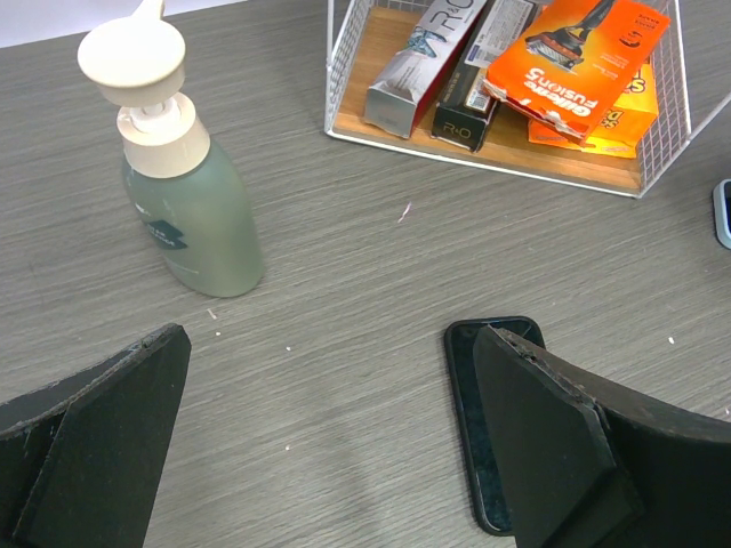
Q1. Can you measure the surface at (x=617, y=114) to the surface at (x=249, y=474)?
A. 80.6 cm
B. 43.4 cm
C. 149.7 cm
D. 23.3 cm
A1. B

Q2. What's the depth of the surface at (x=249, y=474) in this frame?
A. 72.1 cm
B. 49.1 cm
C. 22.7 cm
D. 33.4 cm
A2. D

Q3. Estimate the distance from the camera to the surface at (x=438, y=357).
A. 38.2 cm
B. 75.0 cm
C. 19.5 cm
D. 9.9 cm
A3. A

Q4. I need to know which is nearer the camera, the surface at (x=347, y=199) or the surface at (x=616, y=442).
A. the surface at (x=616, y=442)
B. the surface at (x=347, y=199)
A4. A

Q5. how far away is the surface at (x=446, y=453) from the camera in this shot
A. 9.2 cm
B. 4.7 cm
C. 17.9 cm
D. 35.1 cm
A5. D

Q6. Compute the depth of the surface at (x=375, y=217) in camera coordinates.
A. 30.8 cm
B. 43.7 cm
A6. B

